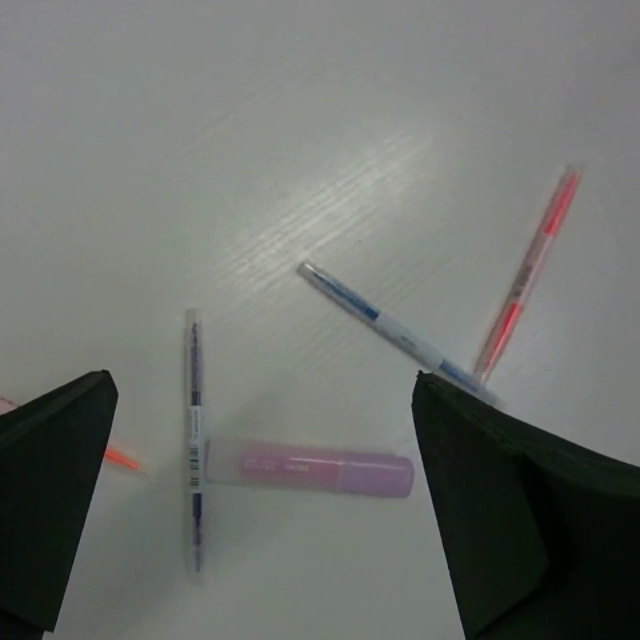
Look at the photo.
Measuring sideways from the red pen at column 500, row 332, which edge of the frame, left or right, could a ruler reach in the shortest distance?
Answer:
Right.
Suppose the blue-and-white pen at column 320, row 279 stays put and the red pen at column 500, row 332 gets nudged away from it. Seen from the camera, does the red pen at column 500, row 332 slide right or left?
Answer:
Right.
